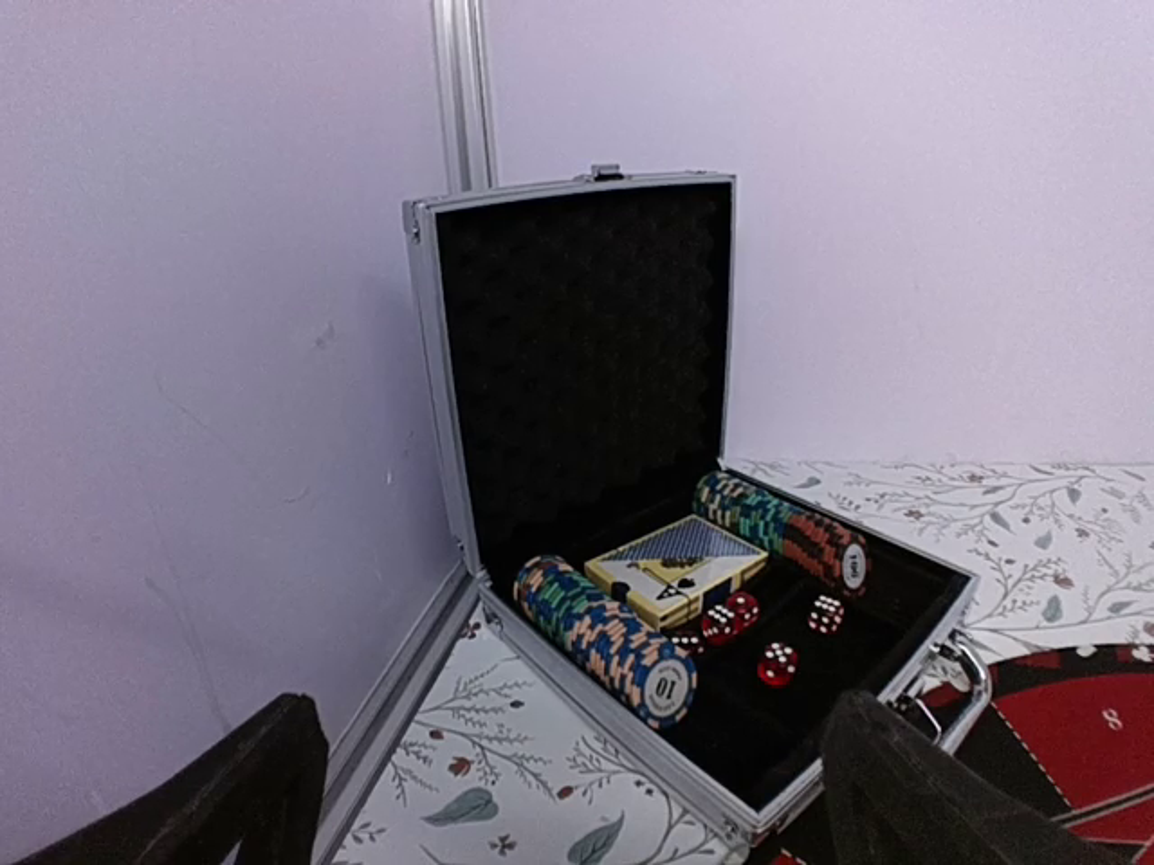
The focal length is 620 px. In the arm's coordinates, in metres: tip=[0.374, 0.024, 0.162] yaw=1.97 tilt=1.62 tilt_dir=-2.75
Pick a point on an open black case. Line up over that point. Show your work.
Open black case: pixel (586, 359)
Where the gripper would land: below the picture
Gap right in the picture ≈ 0.007 m
Gap up in the picture ≈ 0.265 m
Picture right, in the arm's axes = (cos(yaw), sin(yaw)) = (cos(1.97), sin(1.97)) = (-0.389, 0.921)
Picture up, in the arm's axes = (-sin(yaw), cos(yaw)) = (-0.921, -0.389)
Move = gap right * picture right + gap up * picture up = 0.007 * (-0.389, 0.921) + 0.265 * (-0.921, -0.389) = (-0.247, -0.097) m
Goal = tip + move = (0.374, 0.024) + (-0.247, -0.097) = (0.127, -0.073) m
Length of the move = sqrt((-0.247)^2 + (-0.097)^2) = 0.265 m
Already lined up (within 0.02 m)? 0.265 >= 0.02, so no
